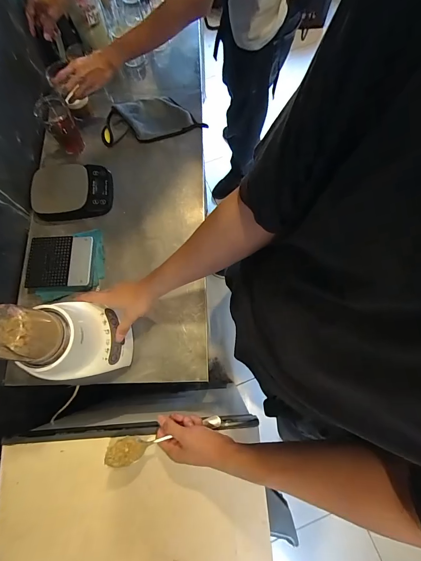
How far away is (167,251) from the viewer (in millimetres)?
757

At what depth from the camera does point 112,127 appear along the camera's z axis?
2.705 feet

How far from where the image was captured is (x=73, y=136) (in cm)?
79.7

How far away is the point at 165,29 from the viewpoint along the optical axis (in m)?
0.628

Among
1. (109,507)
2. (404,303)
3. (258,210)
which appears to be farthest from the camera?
(109,507)

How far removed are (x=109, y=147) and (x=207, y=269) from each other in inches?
22.34

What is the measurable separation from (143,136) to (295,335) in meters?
0.721

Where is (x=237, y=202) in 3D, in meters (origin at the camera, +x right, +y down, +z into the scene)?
(0.035, -0.101, 0.379)

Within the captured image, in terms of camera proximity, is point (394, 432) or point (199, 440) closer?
point (394, 432)

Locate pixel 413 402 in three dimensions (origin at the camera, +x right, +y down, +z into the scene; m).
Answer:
(0.145, 0.088, 0.208)

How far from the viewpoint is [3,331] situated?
0.399 m

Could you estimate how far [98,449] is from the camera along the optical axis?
0.539 metres

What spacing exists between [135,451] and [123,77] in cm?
106.9

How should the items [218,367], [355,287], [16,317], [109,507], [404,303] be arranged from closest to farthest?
1. [404,303]
2. [355,287]
3. [16,317]
4. [109,507]
5. [218,367]

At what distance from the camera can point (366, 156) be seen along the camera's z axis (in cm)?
19.7

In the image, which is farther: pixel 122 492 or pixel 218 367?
pixel 218 367

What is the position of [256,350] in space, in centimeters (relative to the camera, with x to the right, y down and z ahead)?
(6.5, 10.1, 41.6)

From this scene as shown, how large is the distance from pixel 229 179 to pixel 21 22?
996 millimetres

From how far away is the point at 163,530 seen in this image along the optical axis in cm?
49.5

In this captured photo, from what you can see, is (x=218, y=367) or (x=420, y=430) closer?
(x=420, y=430)

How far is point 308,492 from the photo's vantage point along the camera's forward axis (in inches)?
14.25

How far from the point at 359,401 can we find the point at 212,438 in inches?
11.32

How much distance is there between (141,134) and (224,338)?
0.869 m
